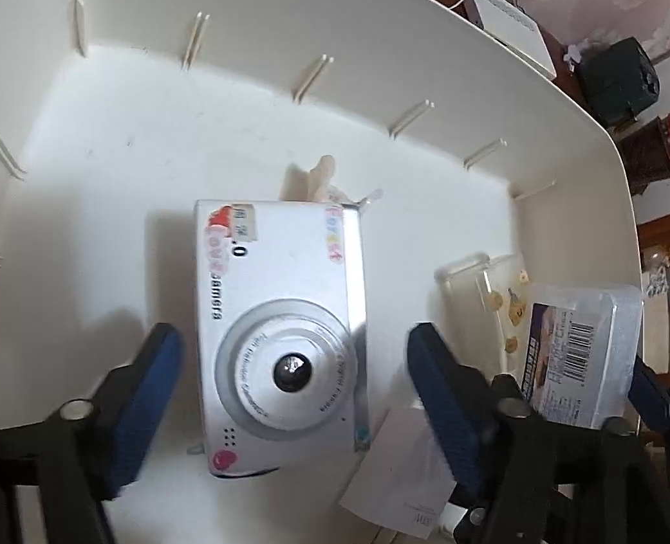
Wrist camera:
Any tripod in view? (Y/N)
N
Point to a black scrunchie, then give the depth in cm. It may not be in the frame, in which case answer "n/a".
n/a
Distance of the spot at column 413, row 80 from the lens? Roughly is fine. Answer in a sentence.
Its depth is about 17 cm.
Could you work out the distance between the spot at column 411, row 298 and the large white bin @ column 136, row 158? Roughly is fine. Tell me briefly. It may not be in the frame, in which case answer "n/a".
Roughly 15 cm.
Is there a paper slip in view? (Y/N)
Y
